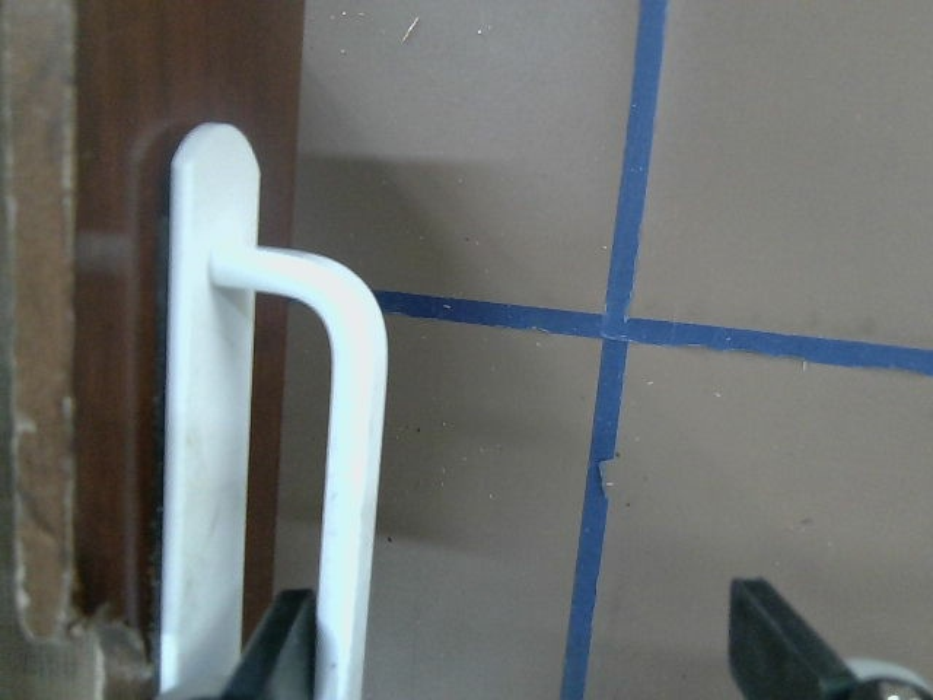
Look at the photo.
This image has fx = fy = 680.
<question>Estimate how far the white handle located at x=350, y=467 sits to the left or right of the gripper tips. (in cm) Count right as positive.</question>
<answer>-3</answer>
